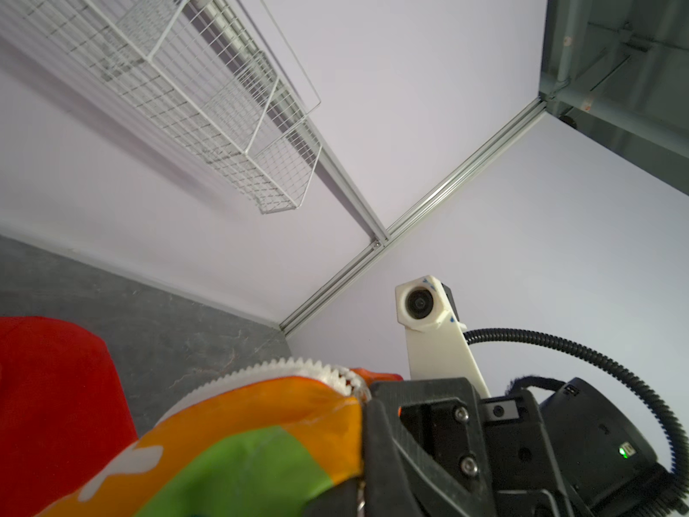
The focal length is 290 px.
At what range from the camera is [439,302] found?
0.648ft

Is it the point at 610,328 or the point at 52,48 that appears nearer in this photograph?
the point at 52,48

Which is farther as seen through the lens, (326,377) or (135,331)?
(135,331)

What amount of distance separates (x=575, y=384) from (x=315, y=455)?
224 mm

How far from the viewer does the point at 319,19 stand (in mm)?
415

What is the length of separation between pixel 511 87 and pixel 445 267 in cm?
45.7

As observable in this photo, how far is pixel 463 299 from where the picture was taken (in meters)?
0.71

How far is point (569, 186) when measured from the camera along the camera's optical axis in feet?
2.31

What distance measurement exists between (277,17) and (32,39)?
26.6 centimetres

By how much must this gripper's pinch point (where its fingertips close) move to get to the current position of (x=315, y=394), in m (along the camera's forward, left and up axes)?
(-0.007, 0.011, 0.012)

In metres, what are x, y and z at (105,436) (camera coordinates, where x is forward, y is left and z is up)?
(0.310, 0.246, -0.172)

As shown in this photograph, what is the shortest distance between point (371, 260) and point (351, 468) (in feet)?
2.58

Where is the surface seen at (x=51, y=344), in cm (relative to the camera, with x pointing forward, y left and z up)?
(30.8, 30.0, -8.3)

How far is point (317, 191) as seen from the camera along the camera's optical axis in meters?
0.63

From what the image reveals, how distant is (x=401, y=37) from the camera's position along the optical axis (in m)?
0.49

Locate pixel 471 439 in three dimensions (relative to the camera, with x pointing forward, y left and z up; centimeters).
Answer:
(13.8, -6.1, -8.1)

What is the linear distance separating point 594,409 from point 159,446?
243 mm

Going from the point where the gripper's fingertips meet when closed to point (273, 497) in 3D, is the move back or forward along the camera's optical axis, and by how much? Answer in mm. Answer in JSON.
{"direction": "back", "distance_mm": 33}

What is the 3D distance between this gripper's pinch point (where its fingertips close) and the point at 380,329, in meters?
0.69

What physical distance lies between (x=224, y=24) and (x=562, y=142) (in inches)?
32.75

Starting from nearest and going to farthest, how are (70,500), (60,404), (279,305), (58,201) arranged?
(70,500)
(60,404)
(58,201)
(279,305)

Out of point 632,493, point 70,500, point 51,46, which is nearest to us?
point 70,500

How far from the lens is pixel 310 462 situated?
0.07 meters

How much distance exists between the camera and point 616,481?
0.565 feet

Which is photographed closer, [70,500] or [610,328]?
[70,500]

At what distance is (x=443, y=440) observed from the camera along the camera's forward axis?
142 millimetres

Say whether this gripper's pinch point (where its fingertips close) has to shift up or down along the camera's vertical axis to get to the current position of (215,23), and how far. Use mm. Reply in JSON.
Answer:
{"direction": "up", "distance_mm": 314}
